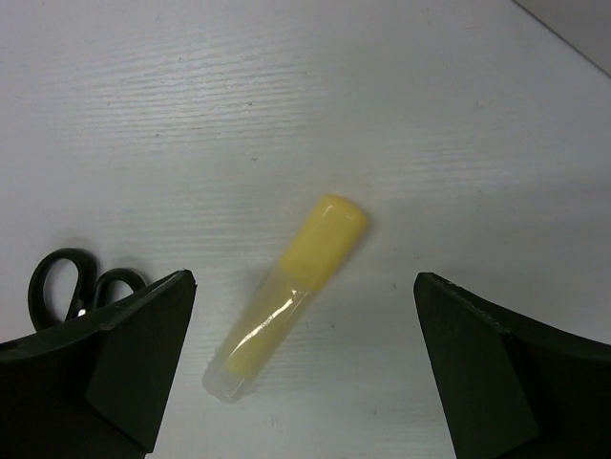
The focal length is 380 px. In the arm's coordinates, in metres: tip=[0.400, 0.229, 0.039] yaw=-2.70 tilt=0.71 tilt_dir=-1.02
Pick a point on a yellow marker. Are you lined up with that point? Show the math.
Yellow marker: at (287, 296)
Where the gripper would land if lowered vertically: (307, 268)
Gap right in the image ≈ -0.009 m
Gap up in the image ≈ -0.015 m
Image right, in the arm's axes = (cos(yaw), sin(yaw)) = (cos(-2.70), sin(-2.70)) = (-0.904, -0.427)
Image up, in the arm's axes = (-sin(yaw), cos(yaw)) = (0.427, -0.904)
Move = gap right * image right + gap up * image up = -0.009 * (-0.904, -0.427) + (-0.015) * (0.427, -0.904) = (0.002, 0.017) m
New position = tip + move = (0.400, 0.229) + (0.002, 0.017) = (0.402, 0.246) m
Distance to move = sqrt(0.002^2 + 0.017^2) = 0.017 m
Lined up (within 0.02 m)? 0.017 < 0.02, so yes
